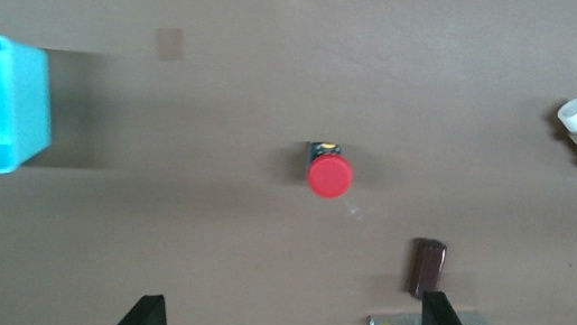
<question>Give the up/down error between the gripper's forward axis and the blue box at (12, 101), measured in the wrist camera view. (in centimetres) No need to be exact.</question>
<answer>Shift 8 cm up to line up.</answer>
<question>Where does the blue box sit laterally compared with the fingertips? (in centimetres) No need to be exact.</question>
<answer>23 cm left.</answer>
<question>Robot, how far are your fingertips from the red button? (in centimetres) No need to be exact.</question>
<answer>About 21 cm straight-line.</answer>
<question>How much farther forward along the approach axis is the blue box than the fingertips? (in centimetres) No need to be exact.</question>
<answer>Roughly 18 cm.</answer>
